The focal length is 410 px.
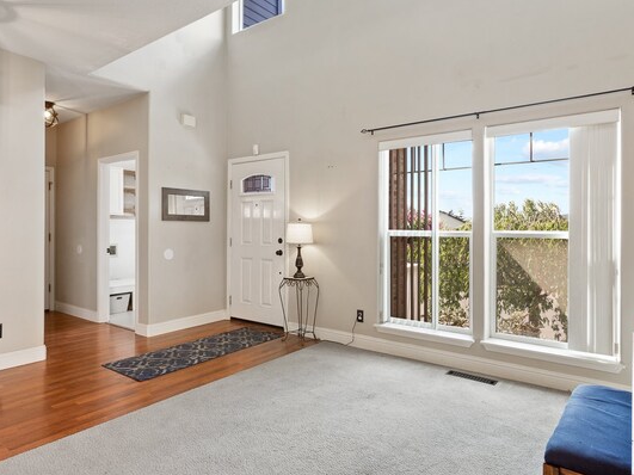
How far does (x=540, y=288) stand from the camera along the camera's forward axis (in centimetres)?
348

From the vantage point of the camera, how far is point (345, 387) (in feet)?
10.6

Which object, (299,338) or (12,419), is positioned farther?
(299,338)

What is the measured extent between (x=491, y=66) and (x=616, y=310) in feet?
6.99

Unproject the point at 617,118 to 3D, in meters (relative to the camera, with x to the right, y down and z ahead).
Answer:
(2.13, -0.85, 3.02)

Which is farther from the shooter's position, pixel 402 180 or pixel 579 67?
pixel 402 180

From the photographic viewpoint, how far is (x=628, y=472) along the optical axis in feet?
4.31

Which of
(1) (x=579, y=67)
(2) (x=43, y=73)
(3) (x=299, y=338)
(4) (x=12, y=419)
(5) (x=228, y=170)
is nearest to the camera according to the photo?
(4) (x=12, y=419)

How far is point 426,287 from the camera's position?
13.3ft

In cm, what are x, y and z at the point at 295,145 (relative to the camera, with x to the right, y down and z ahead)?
(-25, -108, 479)

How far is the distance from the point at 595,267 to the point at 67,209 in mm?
6220

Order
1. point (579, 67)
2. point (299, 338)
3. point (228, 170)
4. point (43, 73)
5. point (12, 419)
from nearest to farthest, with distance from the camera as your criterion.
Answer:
point (12, 419)
point (579, 67)
point (43, 73)
point (299, 338)
point (228, 170)

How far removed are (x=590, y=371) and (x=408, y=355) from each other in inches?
56.1

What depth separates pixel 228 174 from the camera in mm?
5491

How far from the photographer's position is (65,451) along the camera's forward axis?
2.23m

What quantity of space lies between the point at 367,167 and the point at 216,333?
8.32ft

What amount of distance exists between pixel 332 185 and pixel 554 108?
213cm

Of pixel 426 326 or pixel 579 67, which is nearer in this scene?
pixel 579 67

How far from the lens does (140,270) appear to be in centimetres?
473

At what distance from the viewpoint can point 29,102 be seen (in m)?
3.66

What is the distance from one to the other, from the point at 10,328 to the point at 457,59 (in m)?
4.63

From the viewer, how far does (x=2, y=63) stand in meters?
3.47

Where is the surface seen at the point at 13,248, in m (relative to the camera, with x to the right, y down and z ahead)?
(-2.71, 0.10, 3.59)
